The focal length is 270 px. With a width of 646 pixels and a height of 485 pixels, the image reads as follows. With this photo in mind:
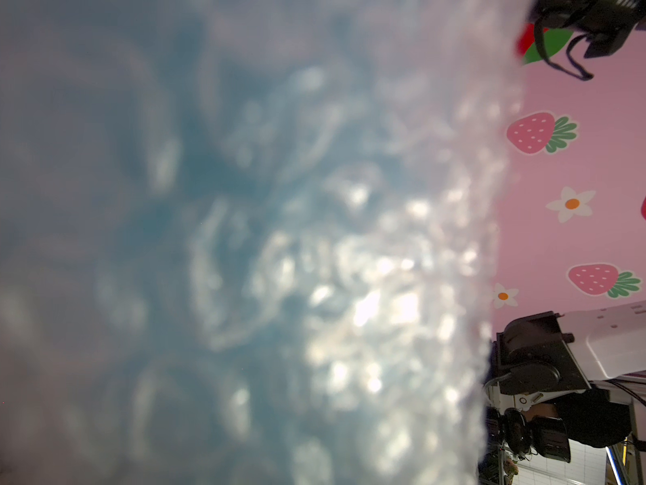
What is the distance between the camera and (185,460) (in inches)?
2.38

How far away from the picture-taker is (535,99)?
54.2 centimetres

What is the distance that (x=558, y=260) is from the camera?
634 mm

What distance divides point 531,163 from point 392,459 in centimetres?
66.6

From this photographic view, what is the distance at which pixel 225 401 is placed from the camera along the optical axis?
0.295 feet

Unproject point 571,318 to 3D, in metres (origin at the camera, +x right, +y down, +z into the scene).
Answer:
(0.299, 0.087, 0.368)

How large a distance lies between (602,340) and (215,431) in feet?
1.39

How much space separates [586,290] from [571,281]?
1.31 inches

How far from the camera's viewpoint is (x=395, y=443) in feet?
0.61

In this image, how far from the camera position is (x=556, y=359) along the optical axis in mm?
357

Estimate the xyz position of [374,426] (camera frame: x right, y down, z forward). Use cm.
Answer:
(1.4, 4.8, 7.7)

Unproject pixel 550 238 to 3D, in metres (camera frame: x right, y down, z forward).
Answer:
(0.463, -0.007, 0.621)

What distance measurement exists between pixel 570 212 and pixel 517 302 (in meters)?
0.21

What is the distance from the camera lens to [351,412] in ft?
0.48

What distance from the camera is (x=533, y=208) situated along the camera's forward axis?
60.7 cm

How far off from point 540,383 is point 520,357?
0.03m

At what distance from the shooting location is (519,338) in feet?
1.26
